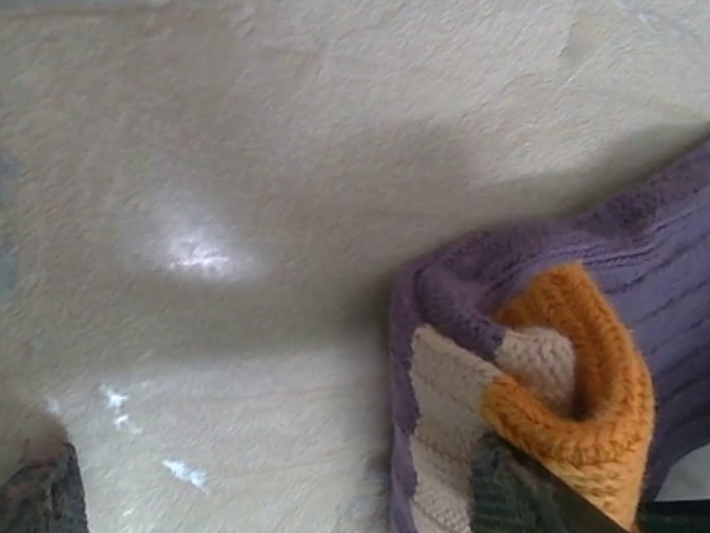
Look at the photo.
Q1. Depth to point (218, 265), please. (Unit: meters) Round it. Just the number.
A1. 0.09

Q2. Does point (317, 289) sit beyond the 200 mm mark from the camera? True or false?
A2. false

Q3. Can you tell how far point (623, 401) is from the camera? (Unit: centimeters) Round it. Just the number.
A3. 9

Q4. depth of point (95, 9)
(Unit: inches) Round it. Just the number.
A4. 3

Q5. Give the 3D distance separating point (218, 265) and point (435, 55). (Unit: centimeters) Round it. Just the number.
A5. 4

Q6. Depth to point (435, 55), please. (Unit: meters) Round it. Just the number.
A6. 0.10

